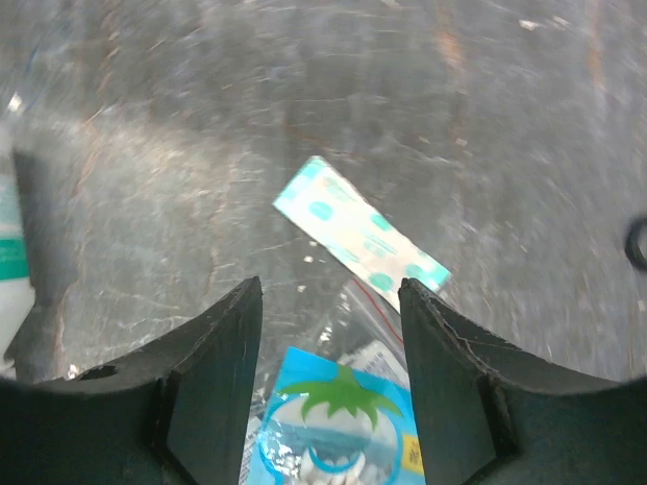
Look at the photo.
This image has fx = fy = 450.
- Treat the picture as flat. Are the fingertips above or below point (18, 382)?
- The fingertips appear above point (18, 382) in the picture.
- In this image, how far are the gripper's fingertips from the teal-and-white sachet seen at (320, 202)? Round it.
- From the fingertips, the distance to the teal-and-white sachet seen at (320, 202) comes to 3 in.
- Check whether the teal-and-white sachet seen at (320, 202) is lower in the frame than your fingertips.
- No.
